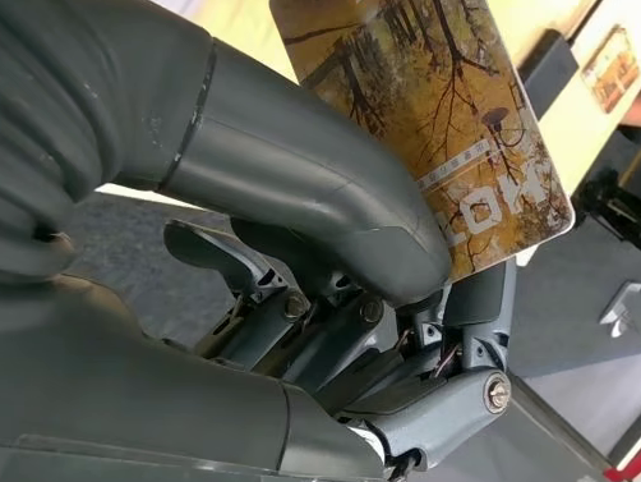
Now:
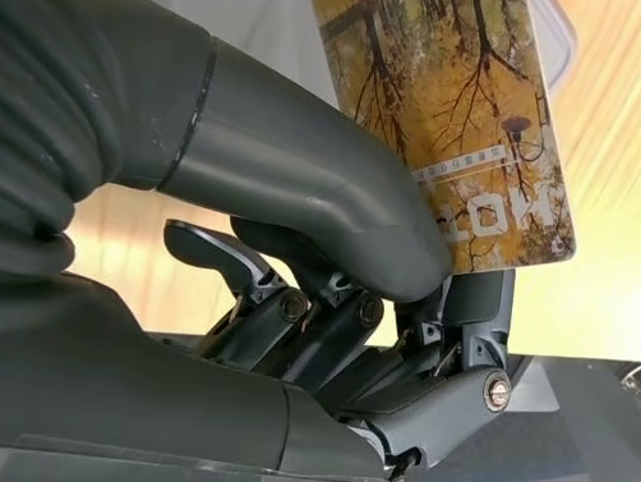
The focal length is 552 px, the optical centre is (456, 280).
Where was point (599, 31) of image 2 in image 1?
out of view
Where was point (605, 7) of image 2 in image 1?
out of view
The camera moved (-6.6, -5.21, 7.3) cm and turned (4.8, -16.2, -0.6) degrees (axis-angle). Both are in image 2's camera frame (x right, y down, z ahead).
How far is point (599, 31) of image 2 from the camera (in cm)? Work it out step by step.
Same point in image 1: out of view, so can't triangulate
Depth ≈ 21.4 cm
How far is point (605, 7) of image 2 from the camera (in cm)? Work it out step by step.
Same point in image 1: out of view, so can't triangulate
Depth ≈ 21.0 cm
